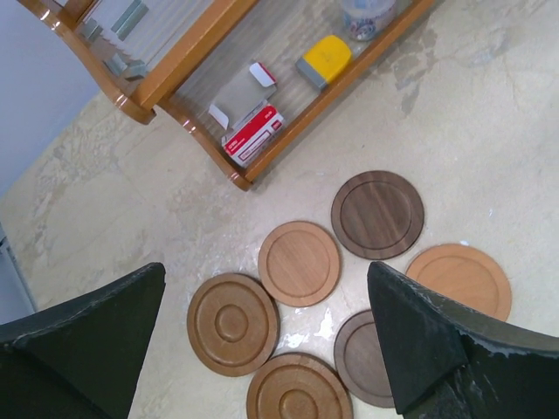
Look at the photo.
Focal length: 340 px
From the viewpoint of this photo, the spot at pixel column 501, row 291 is 11.6in away.
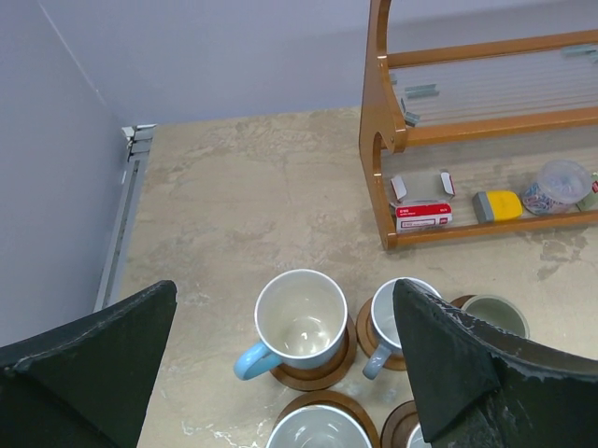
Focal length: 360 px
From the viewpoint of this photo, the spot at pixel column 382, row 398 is 15.1in away.
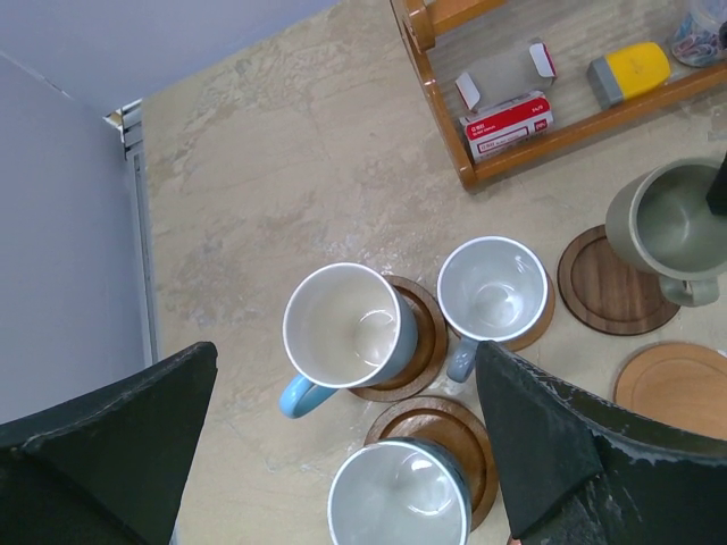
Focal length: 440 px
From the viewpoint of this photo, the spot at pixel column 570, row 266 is 13.9in away.
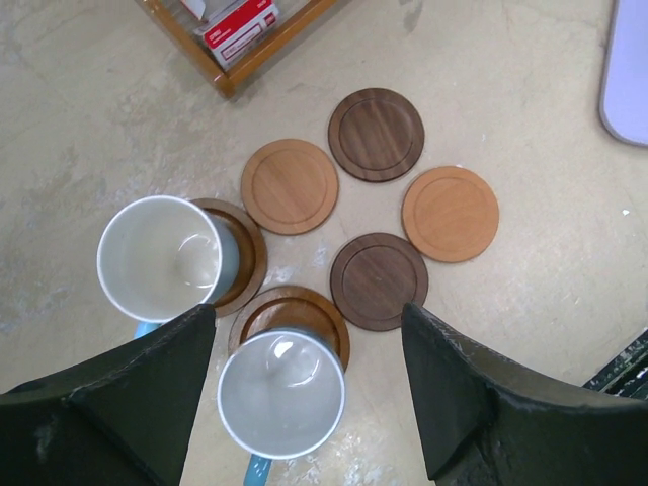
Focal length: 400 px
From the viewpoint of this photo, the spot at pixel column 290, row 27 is 13.7in away.
